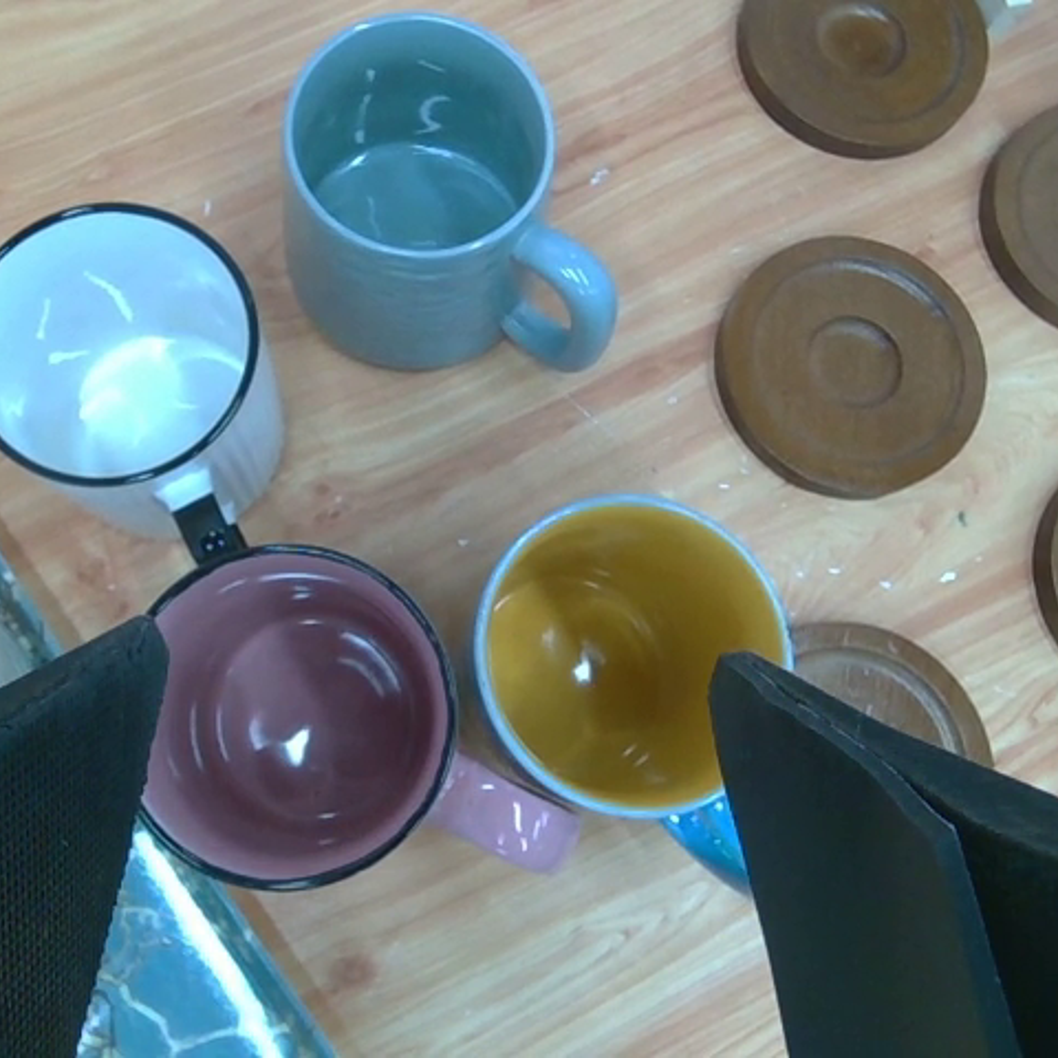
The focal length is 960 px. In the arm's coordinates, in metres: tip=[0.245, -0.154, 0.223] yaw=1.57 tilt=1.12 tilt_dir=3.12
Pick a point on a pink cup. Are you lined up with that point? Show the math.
Pink cup: pixel (307, 761)
Where the gripper would land if it went straight down: (419, 707)
Gap right in the picture ~ -0.039 m
Gap up in the picture ~ -0.014 m
Picture right, in the arm's axes = (cos(yaw), sin(yaw)) = (cos(1.57), sin(1.57)) = (0.001, 1.000)
Picture up, in the arm's axes = (-sin(yaw), cos(yaw)) = (-1.000, 0.001)
Move = gap right * picture right + gap up * picture up = -0.039 * (0.001, 1.000) + (-0.014) * (-1.000, 0.001) = (0.014, -0.039) m
Target = tip + move = (0.245, -0.154) + (0.014, -0.039) = (0.259, -0.193) m
Length of the move = sqrt(0.014**2 + (-0.039)**2) = 0.041 m
Lined up (within 0.02 m)? 0.041 >= 0.02, so no
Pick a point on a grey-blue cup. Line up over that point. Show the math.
Grey-blue cup: pixel (417, 111)
Where the gripper would land if it went straight down: (419, 707)
Gap right in the picture ~ -0.006 m
Gap up in the picture ~ 0.230 m
Picture right, in the arm's axes = (cos(yaw), sin(yaw)) = (cos(1.57), sin(1.57)) = (0.001, 1.000)
Picture up, in the arm's axes = (-sin(yaw), cos(yaw)) = (-1.000, 0.001)
Move = gap right * picture right + gap up * picture up = -0.006 * (0.001, 1.000) + 0.230 * (-1.000, 0.001) = (-0.230, -0.006) m
Target = tip + move = (0.245, -0.154) + (-0.230, -0.006) = (0.015, -0.160) m
Length of the move = sqrt((-0.230)**2 + (-0.006)**2) = 0.230 m
Lined up already (within 0.02 m)? 0.230 >= 0.02, so no
